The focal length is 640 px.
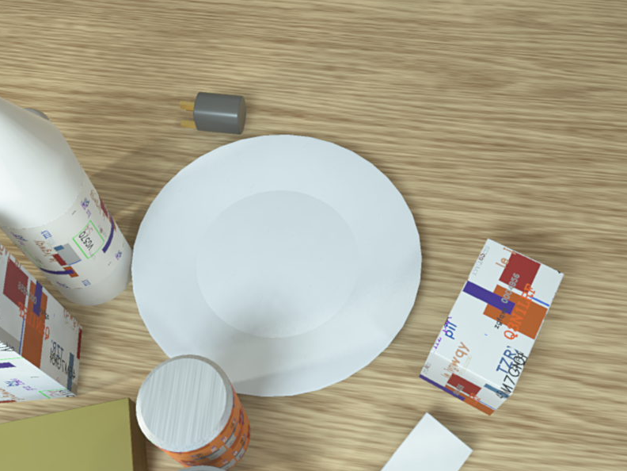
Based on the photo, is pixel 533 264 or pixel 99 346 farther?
pixel 99 346

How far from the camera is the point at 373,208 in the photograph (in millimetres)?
629

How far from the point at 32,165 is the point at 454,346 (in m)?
0.33

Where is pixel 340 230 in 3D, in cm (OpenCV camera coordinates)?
(2.7, -0.5, 62.8)

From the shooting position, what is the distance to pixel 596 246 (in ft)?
2.03

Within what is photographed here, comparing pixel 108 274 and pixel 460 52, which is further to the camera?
pixel 460 52

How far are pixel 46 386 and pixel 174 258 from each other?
157 mm

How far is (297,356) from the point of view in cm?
56.3

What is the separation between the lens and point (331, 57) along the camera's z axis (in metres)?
0.74

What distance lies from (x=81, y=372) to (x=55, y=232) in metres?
0.15

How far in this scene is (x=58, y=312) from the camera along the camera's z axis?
0.54 meters

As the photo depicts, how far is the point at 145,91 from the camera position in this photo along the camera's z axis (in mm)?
719

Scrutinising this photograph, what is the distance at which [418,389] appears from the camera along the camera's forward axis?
21.95 inches

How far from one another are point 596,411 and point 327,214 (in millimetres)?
297

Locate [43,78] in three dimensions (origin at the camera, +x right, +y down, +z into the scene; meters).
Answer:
(-0.307, -0.178, 0.731)

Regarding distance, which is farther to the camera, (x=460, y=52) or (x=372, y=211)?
(x=460, y=52)

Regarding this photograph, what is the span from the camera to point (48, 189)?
0.45m
